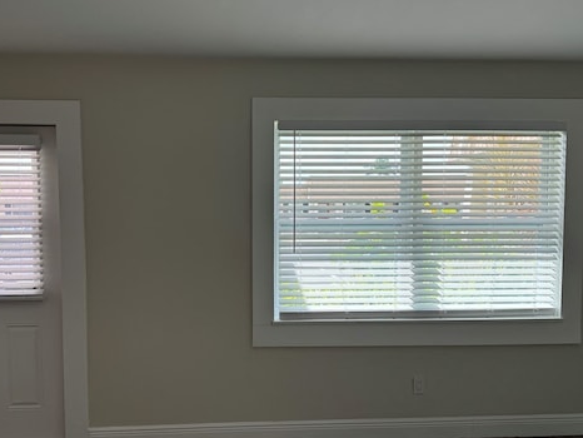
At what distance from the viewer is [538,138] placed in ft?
9.99

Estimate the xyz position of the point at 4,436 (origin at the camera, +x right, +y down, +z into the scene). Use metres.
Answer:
(-1.73, 1.31, 2.77)

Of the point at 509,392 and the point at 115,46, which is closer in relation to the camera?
the point at 115,46

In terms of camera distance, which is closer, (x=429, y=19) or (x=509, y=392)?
(x=429, y=19)

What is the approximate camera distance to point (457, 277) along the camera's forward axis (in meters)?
3.02

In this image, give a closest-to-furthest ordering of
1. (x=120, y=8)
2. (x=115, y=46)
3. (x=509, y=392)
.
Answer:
(x=120, y=8)
(x=115, y=46)
(x=509, y=392)

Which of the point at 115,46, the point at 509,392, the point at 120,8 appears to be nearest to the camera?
the point at 120,8

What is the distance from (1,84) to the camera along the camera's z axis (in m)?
2.69

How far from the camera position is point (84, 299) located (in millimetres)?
2746

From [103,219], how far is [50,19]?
1.09 m

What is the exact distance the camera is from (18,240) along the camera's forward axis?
8.91 feet

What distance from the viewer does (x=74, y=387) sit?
2.75m

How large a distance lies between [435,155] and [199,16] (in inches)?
62.7

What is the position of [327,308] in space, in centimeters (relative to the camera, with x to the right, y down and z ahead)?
(21, 55, 294)

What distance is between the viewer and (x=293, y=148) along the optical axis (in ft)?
9.49

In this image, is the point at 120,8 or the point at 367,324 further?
the point at 367,324

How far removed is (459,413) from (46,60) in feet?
10.7

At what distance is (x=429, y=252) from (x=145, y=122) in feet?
6.12

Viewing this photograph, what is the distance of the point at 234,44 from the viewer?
2.58 metres

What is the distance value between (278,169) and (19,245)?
158 cm

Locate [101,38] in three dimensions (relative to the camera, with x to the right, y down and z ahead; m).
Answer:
(-0.96, -0.91, 2.43)

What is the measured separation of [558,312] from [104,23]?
3047mm

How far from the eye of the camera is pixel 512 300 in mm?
3055
